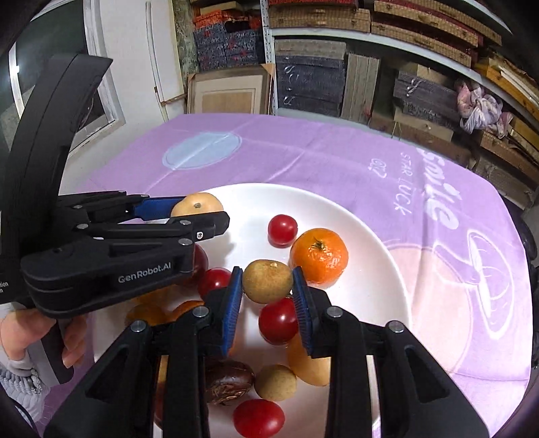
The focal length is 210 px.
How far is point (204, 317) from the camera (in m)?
0.072
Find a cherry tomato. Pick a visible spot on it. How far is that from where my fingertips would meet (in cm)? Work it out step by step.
Where the fingertips would meet: at (268, 278), depth: about 12.9 cm
Cherry tomato: at (282, 230), depth: about 18.4 cm
Ahead = object depth - fingertip depth = 18.4 - 12.9 = 5.5 cm
Right of the fingertips: about 1.3 cm
Down from the fingertips: about -2.9 cm
Straight-line distance = sqrt(ahead^2 + right^2 + down^2) = sqrt(5.5^2 + 1.3^2 + (-2.9)^2) = 6.4 cm
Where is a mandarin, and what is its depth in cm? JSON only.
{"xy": [319, 254], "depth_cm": 14.4}
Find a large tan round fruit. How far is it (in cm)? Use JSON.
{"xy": [197, 204], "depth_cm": 16.0}
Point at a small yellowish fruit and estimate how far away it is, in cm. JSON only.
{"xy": [268, 281], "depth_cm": 10.7}
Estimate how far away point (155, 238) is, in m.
0.097
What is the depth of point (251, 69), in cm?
95.1
